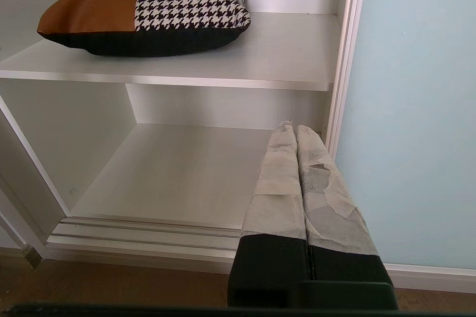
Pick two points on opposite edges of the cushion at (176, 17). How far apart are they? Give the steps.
Actual span ≈ 39.1 cm
Edges: (41, 17), (250, 17)
Span in pixels = 250 - 41 = 209 px
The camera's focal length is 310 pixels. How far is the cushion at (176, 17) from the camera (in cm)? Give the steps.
Depth = focal length × actual span / span in pixels = 310 × 39.1 / 209 = 58.0 cm
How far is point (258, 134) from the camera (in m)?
1.13
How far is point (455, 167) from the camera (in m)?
0.57
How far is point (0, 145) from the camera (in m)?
0.67
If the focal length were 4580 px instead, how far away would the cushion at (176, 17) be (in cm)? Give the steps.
Depth = focal length × actual span / span in pixels = 4580 × 39.1 / 209 = 856.8 cm
